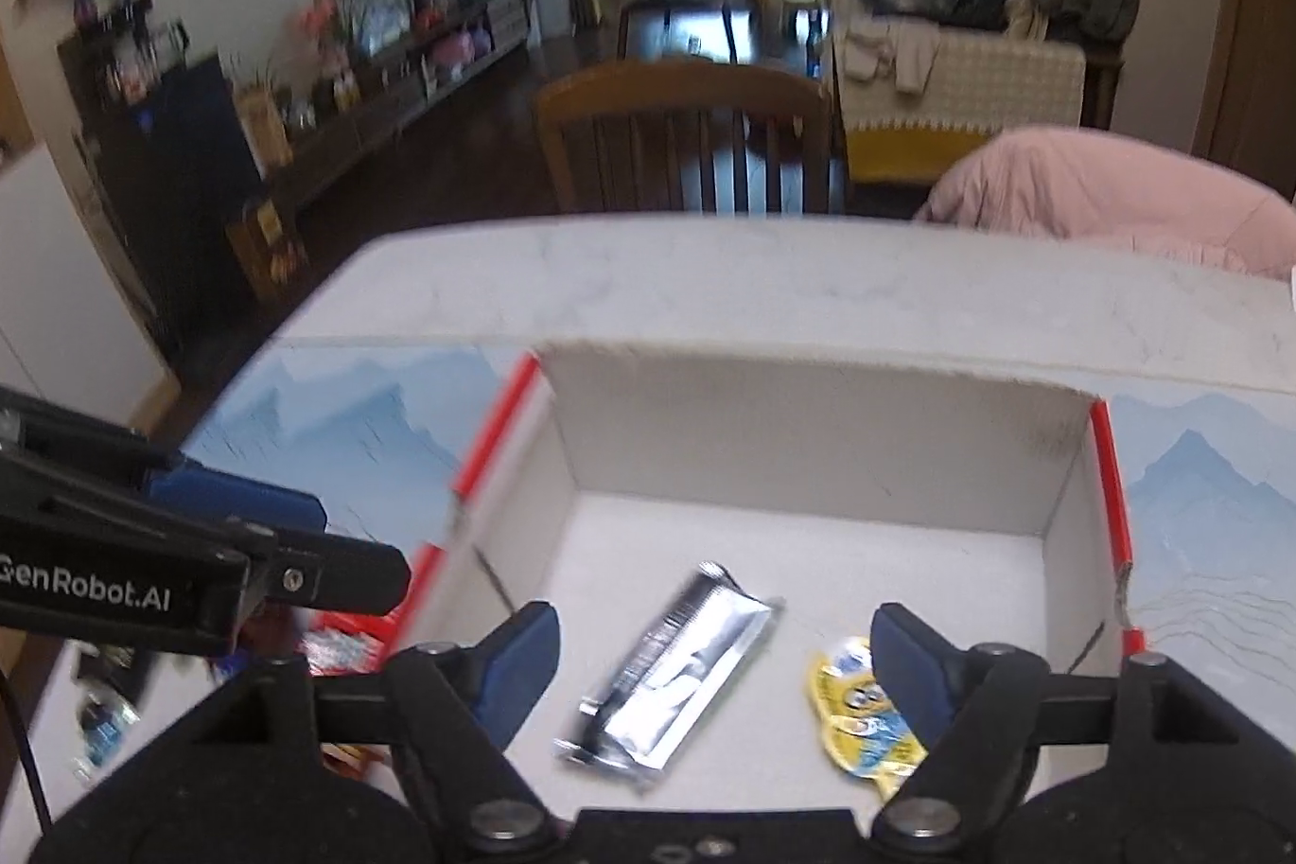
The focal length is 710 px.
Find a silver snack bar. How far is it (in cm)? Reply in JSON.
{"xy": [635, 723], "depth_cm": 29.9}
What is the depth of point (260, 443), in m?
0.486
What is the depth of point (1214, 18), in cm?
135.5
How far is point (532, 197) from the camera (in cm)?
238.0
